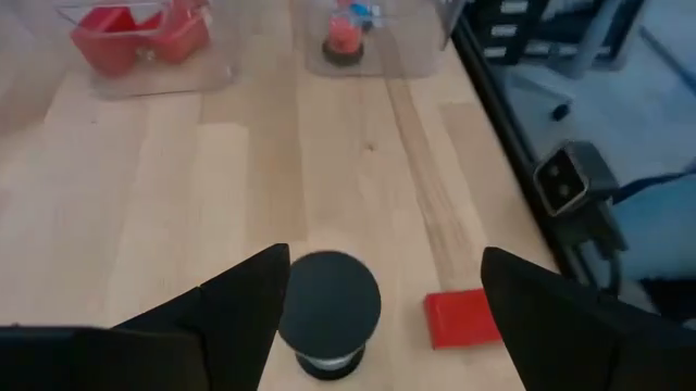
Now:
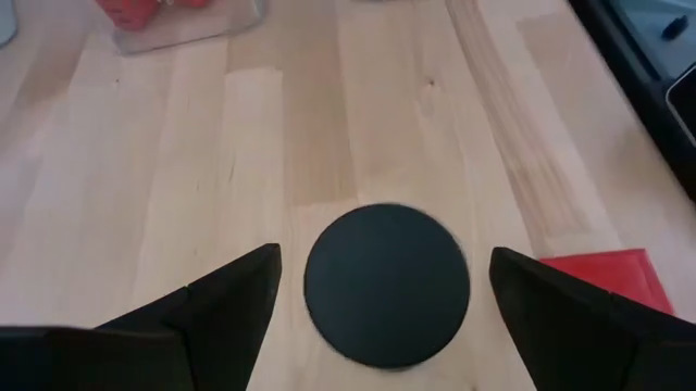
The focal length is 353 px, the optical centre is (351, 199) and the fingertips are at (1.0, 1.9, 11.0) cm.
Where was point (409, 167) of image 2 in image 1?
[350, 219]
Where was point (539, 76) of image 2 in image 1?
[454, 151]
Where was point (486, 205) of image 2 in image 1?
[408, 252]
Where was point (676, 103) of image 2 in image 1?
[540, 181]
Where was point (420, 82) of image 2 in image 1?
[362, 147]
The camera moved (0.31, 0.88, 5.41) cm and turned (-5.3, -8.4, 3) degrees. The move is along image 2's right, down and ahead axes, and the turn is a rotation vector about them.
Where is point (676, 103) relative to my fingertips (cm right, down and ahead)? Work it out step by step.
In image 1: (540, 181)
Lens distortion: small
With the camera's turn undone = (540, 181) rotated by (5.3, 8.4, -3) degrees = (613, 132)
Disparity in x = 613 − 676 = -63 px
Pixels from centre = 613 − 351 = 262 px
Depth = (focal length × move right − pixels from centre × move ahead) ÷ disparity = (353 × 0.31 − 262 × 5.41) ÷ (-63) = (109.43 − 1417.42) ÷ (-63) = -1307.99 ÷ (-63) = 20.8 cm
Right of the camera ≈ 19.4 cm
Down from the camera ≈ -5.7 cm
Offset = (right, down, depth) − fingertips = (19.4, -5.7, 20.8) − (1.0, 1.9, 11.0) = (18.4, -7.6, 9.8) cm
Between the fingers? no
